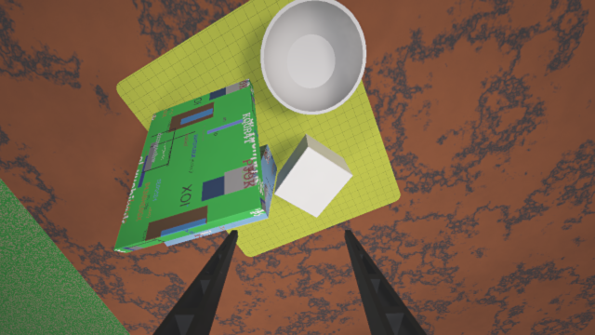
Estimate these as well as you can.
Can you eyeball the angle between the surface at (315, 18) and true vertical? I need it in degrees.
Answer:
37
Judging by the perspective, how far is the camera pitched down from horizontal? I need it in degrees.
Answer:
66
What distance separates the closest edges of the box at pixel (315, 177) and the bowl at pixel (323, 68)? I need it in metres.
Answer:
0.030
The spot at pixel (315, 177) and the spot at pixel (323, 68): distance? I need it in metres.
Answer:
0.120
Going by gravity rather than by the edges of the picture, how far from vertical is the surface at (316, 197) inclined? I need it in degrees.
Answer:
90
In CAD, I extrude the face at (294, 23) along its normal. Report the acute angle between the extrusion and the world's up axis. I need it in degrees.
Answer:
53
